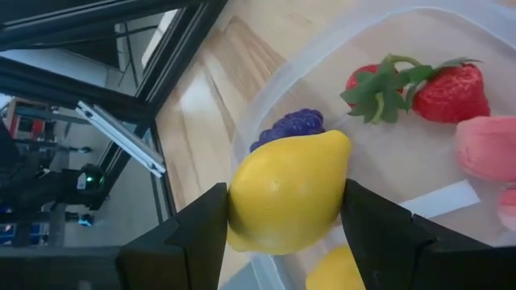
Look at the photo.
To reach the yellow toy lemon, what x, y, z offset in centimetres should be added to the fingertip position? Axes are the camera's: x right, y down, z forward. -0.1, -0.3, -2.1
